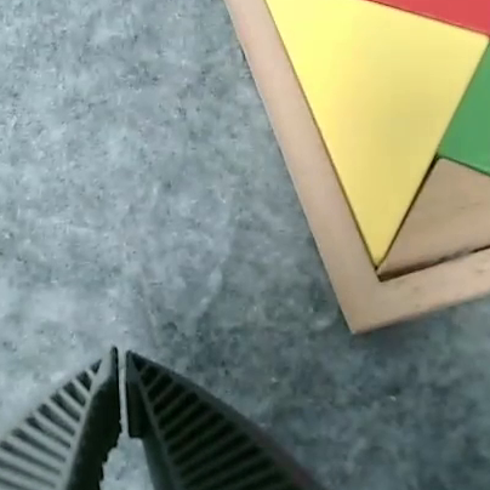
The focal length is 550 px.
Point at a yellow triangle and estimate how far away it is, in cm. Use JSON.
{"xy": [383, 73], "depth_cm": 14.8}
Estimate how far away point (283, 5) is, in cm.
16.0
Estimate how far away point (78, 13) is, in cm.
18.6
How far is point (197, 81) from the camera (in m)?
0.170
